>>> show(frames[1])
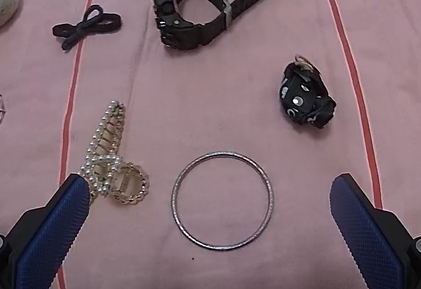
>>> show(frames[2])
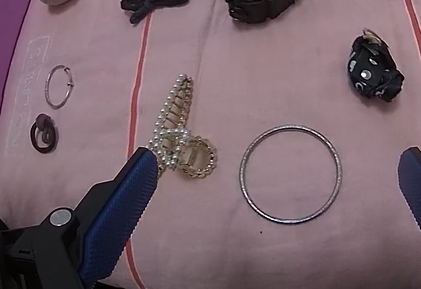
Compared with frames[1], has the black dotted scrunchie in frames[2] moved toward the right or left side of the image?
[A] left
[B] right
B

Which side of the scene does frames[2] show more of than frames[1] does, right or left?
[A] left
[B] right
A

